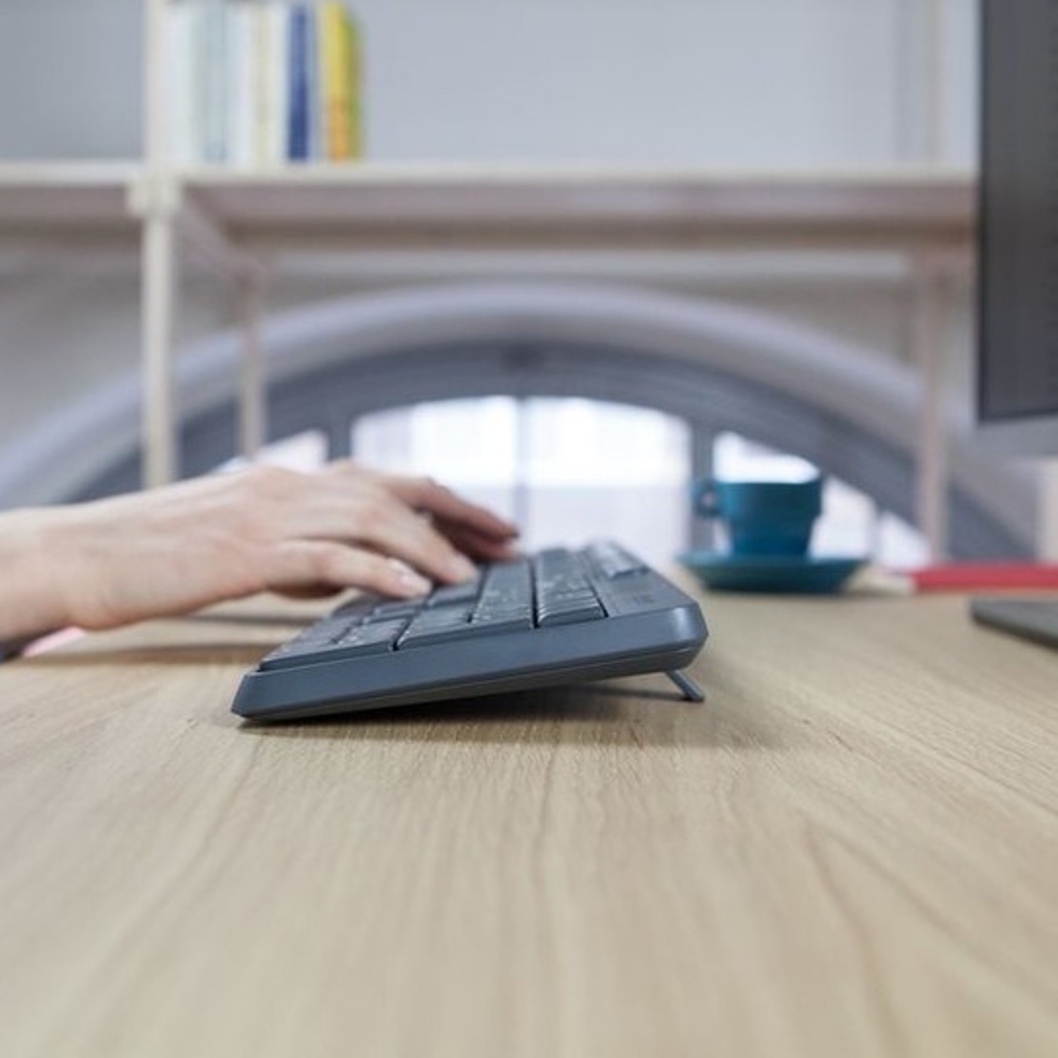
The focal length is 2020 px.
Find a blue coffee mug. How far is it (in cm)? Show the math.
Position in the image: (762, 513)
Edges: (692, 501), (815, 521)
Apparent span = √((815 - 692)² + (521 - 501)²) = 125 px
Actual span ≈ 10.5 cm
Depth = focal length × actual span / apparent span = 2020 × 10.5 / 125 = 169.7 cm
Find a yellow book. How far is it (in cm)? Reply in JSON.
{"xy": [334, 78], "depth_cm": 271.3}
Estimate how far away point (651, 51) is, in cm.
363.1
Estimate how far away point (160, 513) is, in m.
1.35
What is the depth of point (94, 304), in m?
3.63
